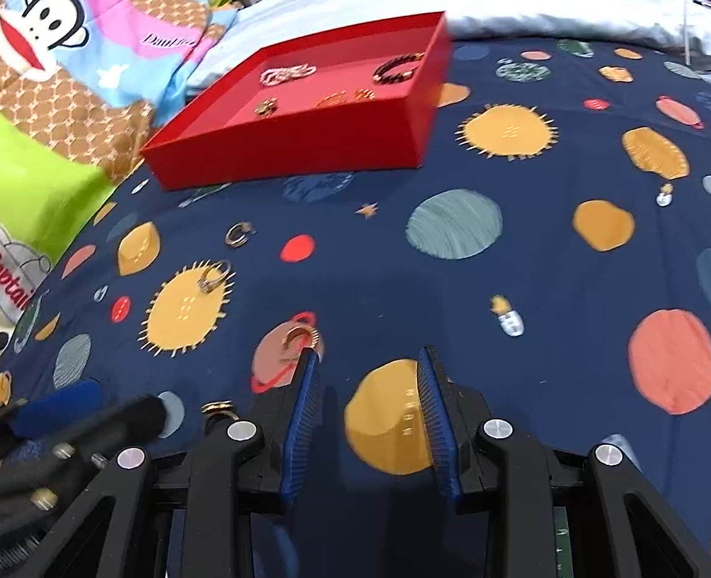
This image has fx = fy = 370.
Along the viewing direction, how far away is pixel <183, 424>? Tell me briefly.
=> About 0.161 m from the camera.
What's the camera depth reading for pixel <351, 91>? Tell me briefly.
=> Around 0.330 m.
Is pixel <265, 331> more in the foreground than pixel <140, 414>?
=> No
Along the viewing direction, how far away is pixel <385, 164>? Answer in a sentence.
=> I'd say 0.225 m.
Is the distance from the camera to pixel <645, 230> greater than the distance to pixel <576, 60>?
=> No
